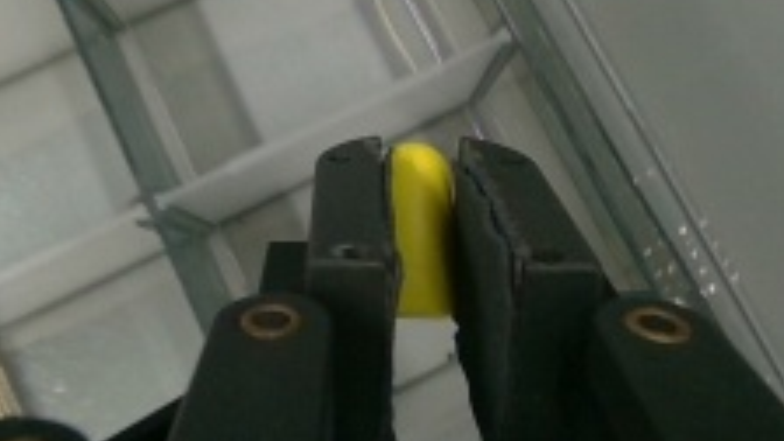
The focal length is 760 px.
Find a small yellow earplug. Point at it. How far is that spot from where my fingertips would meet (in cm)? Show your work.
Where the fingertips would meet: at (402, 187), depth ~ 11.2 cm
Small yellow earplug: at (418, 166), depth ~ 9.2 cm
Forward = object depth - fingertip depth = 9.2 - 11.2 = -2.0 cm
Right of the fingertips ~ 0.0 cm
Down from the fingertips ~ -0.4 cm
Straight-line distance = sqrt(forward**2 + right**2 + down**2) = sqrt((-2.0)**2 + 0.0**2 + (-0.4)**2) = 2.0 cm
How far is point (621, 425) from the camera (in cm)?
6.0
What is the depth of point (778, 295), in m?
0.151
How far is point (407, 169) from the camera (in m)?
0.092
